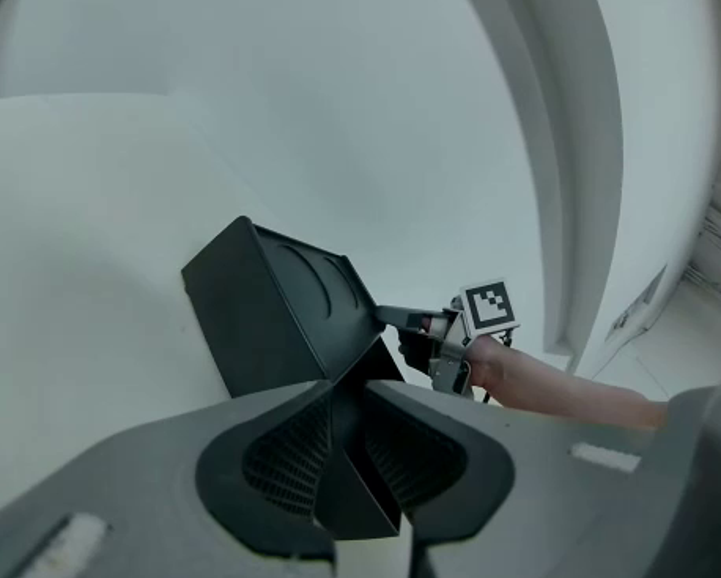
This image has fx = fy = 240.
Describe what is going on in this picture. A gripper's dark ribbed fingers are in the foreground, closing around part of a dark, box-like object against pale surfaces. On the right, a person's arm reaches in with a hand-held device that carries a black-and-white square marker and also touches the object.
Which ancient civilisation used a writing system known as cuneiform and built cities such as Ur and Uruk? The Sumerians of Mesopotamia used cuneiform and built those cities.
Next, the distance between the spot at pixel 388,227 and the box at 277,309. Approx. 14.9 inches
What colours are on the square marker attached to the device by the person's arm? The marker is black and white.
Could you estimate how far the spot at pixel 164,210 is from the camera? Approx. 7.1 inches
If you measured from the camera, would the spot at pixel 430,240 or the box at 277,309 be closer? The box at 277,309
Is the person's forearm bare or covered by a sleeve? Bare.
Compare the depth of the spot at pixel 378,400 and the spot at pixel 195,273; which is closer to the camera? The spot at pixel 378,400
